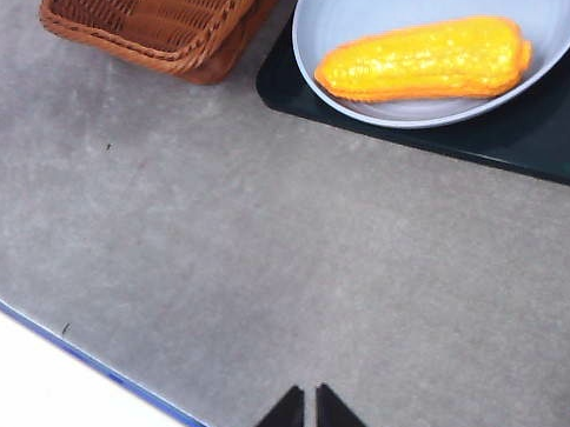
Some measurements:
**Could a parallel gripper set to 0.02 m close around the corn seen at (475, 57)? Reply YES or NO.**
NO

